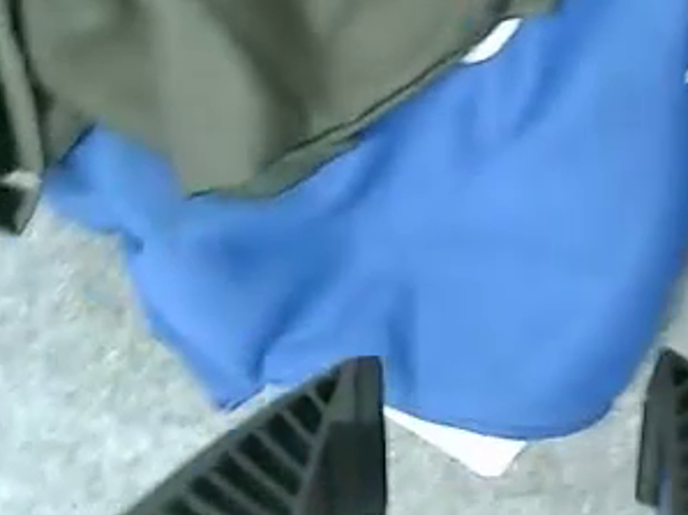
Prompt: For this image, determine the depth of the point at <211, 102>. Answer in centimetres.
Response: approximately 20.7 cm

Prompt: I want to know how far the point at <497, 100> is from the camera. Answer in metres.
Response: approximately 0.236 m

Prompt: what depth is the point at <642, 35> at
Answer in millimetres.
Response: approximately 215 mm

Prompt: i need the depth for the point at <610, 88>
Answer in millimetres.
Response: approximately 222 mm

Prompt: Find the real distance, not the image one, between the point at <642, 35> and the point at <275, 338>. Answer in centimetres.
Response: approximately 11.5 cm

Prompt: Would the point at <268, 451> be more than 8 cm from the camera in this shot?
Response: yes

